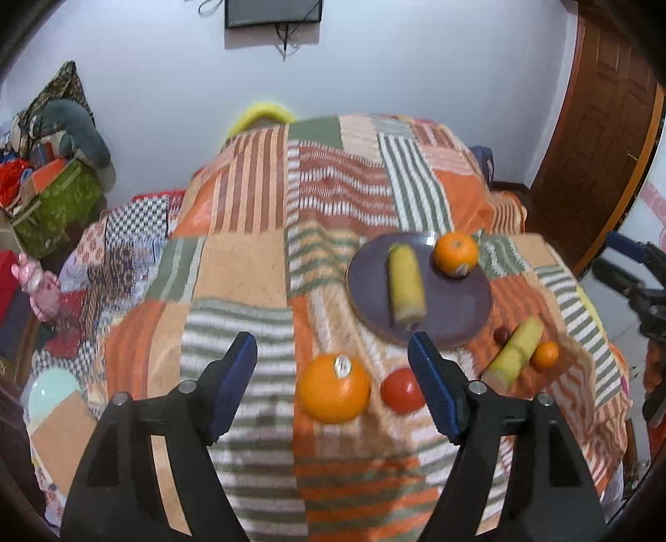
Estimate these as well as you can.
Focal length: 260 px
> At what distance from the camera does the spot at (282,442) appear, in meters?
0.184 meters.
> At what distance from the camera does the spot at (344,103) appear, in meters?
1.073 meters.
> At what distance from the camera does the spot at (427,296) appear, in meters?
0.303 meters.
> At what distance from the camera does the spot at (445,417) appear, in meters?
0.066 meters.
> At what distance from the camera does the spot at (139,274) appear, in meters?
0.528 meters.
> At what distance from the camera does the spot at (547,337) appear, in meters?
0.254 meters.
